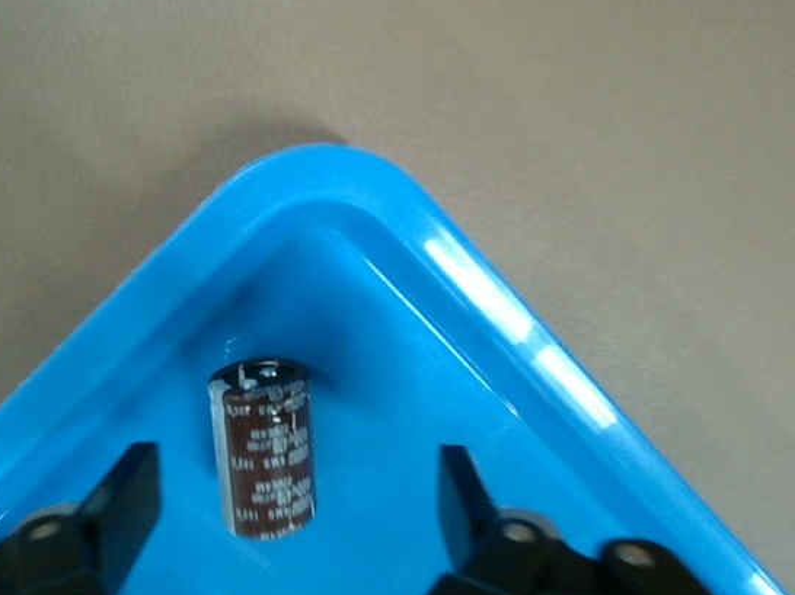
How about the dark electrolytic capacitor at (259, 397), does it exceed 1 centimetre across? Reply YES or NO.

YES

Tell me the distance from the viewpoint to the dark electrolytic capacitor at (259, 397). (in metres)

Looks like 0.153 metres.

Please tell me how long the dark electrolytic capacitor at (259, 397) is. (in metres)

Around 0.050 metres long.

